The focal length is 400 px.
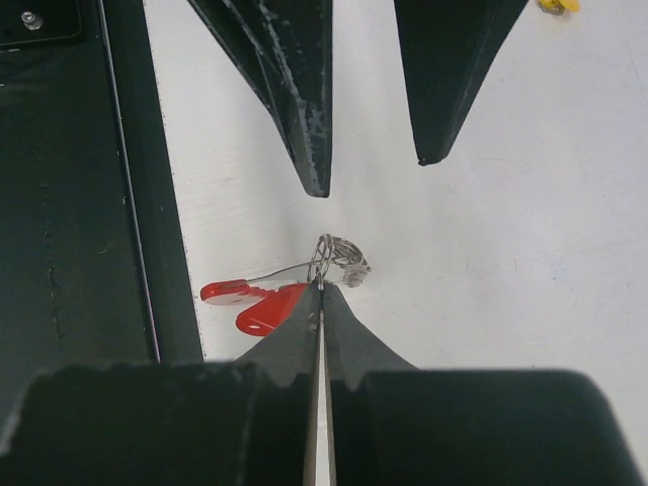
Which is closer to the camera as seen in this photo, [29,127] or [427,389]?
[427,389]

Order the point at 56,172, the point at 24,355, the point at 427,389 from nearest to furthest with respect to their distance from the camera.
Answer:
the point at 427,389 → the point at 24,355 → the point at 56,172

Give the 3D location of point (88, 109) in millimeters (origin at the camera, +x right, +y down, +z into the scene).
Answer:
(-193, -113, 318)

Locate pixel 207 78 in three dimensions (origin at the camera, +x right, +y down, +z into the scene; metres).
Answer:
(-0.101, -0.145, 0.336)

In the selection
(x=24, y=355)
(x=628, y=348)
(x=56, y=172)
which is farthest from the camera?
(x=628, y=348)

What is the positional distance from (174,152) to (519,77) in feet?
1.046

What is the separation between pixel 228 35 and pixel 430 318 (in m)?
0.269

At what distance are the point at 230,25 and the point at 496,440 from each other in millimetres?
114

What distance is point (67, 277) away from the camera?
11.71 inches

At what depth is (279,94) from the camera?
10.7cm

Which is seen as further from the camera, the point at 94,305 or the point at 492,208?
the point at 492,208

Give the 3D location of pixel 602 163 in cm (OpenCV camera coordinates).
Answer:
(25.6, -7.8, 36.1)

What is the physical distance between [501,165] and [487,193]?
0.031m

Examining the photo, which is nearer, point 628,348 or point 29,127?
point 29,127

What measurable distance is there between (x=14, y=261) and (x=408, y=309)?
1.005 feet

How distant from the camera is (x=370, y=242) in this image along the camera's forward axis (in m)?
0.328

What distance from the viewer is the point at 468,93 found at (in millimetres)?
114

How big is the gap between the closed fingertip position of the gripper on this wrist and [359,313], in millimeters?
176

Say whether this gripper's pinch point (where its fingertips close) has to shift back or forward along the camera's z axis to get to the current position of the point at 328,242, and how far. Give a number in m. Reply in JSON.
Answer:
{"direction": "forward", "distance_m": 0.173}

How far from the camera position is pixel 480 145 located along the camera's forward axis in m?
0.351

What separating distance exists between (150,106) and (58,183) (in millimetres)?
95

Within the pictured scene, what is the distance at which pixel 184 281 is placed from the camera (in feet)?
1.022

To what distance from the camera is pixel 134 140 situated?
323 mm

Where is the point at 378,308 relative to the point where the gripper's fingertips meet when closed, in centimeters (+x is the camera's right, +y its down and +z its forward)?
(4.4, 3.1, 17.2)

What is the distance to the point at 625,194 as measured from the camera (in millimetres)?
358

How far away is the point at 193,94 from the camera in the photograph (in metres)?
0.333

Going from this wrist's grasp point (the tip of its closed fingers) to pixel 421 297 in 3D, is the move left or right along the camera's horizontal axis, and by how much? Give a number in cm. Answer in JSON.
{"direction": "right", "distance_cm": 8.1}
